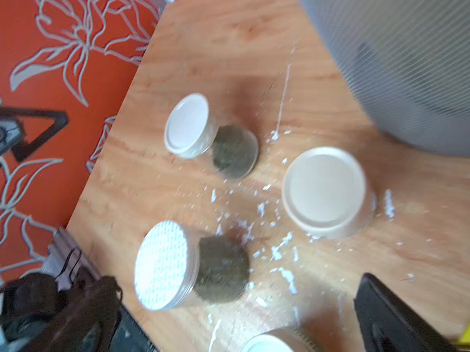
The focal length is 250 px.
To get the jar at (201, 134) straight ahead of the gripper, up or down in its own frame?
down
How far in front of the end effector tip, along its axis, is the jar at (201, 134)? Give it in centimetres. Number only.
22.4
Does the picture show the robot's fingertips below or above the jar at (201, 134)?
below
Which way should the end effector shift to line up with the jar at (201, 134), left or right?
left
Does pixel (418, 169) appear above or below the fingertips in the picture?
above
